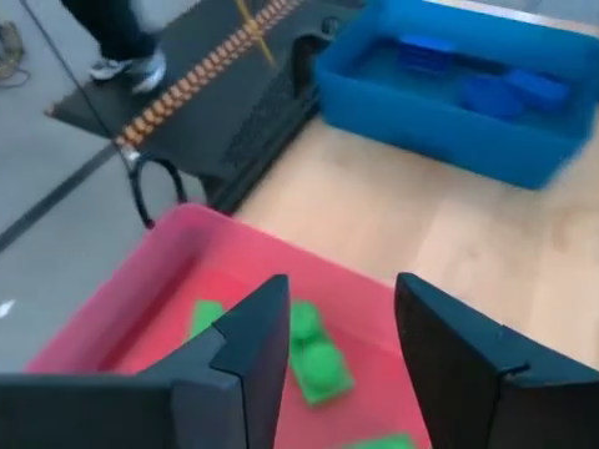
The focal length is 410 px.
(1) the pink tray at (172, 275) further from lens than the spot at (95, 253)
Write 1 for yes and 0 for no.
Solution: 0
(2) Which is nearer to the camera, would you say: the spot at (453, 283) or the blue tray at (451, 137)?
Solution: The spot at (453, 283)
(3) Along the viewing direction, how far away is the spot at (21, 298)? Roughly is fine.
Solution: About 126 cm
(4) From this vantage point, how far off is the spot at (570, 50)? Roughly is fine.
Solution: About 41 cm
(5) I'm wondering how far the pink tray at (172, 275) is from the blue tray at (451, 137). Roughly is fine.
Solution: About 27 cm
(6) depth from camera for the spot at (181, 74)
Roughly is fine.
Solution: About 182 cm
